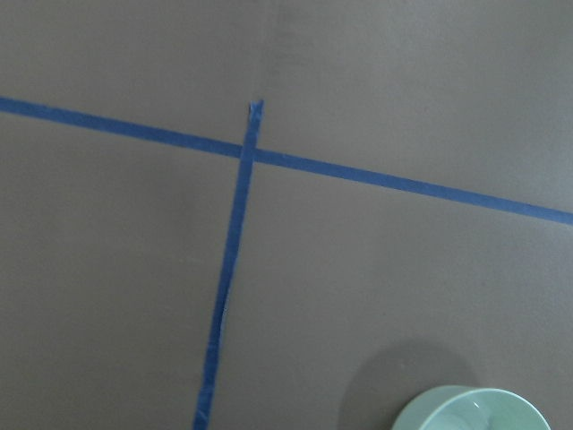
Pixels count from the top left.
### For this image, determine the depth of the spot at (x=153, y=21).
About 29.0 cm.

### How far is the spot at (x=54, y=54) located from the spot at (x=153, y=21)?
Best guess: 6.9 cm.

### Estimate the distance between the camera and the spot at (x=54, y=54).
27.4 cm from the camera.

